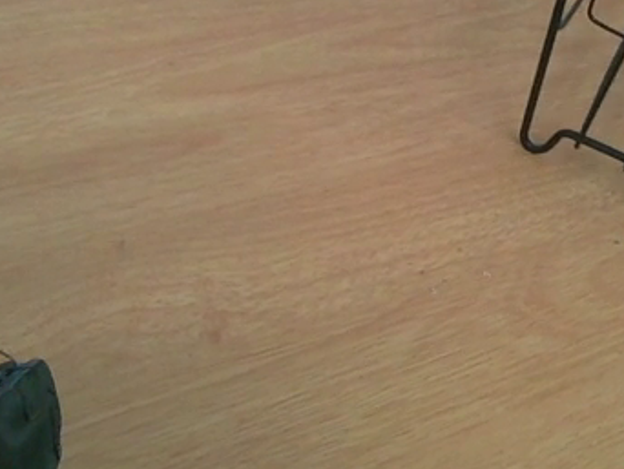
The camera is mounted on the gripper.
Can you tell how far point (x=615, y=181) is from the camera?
35.2 cm
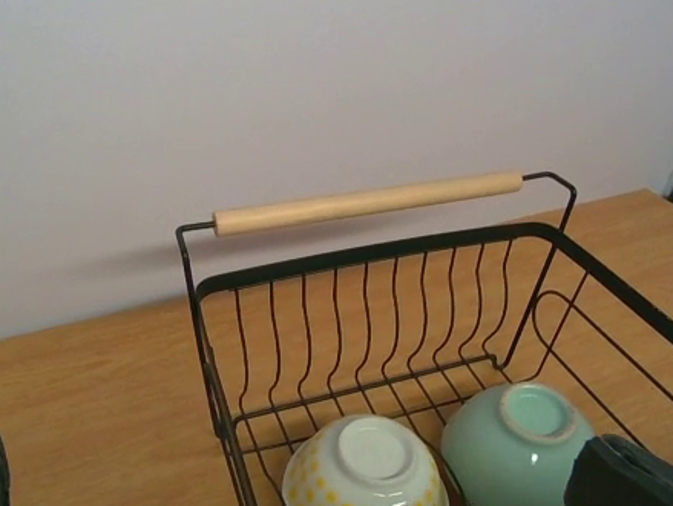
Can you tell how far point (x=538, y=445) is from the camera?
42.4 cm
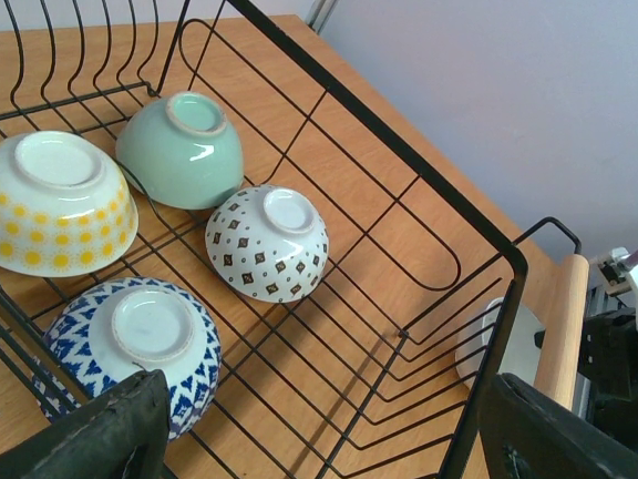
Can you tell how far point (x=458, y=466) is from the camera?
20.1 cm
